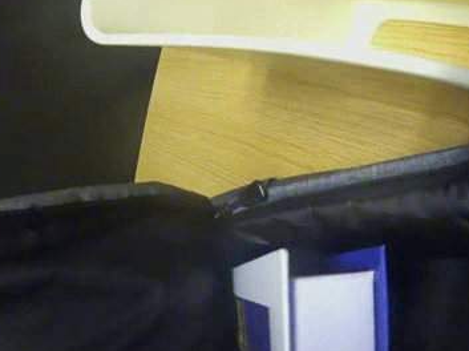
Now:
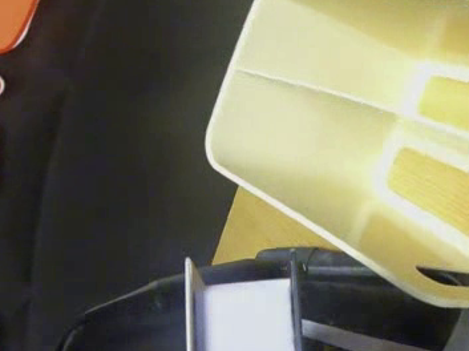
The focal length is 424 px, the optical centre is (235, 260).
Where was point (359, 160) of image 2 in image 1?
[323, 40]
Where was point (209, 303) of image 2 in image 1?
moved
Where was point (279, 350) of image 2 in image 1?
moved
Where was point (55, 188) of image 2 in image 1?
out of view
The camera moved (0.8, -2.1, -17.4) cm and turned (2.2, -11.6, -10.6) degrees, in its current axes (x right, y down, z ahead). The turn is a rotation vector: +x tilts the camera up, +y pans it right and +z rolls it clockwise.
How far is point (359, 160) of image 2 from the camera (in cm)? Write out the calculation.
Same point in image 1: (323, 40)
Lens distortion: too large to triangulate
Depth ≈ 39.4 cm
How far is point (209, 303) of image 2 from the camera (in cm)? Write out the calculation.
Same point in image 1: it moved, so can't triangulate
Depth ≈ 13.7 cm
